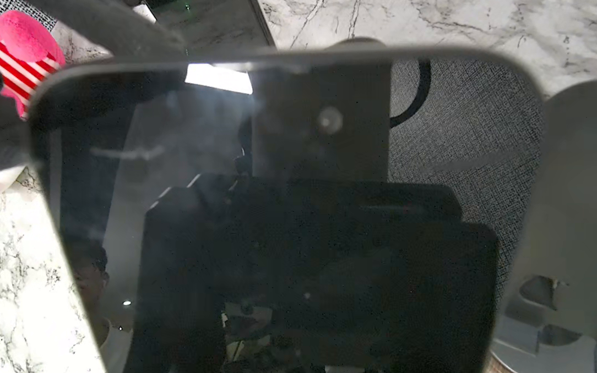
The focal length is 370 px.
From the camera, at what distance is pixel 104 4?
3.51 inches

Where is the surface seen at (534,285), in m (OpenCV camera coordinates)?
(0.092, 0.037, 0.145)

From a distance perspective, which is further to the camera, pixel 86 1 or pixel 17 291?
pixel 17 291

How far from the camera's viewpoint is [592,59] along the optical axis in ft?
0.791

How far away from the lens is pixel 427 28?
0.289m

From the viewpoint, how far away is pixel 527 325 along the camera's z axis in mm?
154

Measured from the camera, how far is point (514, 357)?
0.195 metres

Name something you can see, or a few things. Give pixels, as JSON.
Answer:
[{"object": "phone", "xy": [128, 192]}]

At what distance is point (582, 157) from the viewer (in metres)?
0.115

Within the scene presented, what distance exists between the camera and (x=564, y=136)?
0.377 feet

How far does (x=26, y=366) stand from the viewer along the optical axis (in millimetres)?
330

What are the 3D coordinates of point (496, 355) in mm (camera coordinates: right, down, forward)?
(108, 87, 199)

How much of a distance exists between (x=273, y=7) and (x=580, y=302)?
0.316m

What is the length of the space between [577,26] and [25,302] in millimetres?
509

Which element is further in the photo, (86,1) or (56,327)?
(56,327)

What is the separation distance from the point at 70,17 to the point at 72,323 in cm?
32.2

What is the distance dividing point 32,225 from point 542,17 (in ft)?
1.603

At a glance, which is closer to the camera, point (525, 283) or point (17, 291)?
point (525, 283)
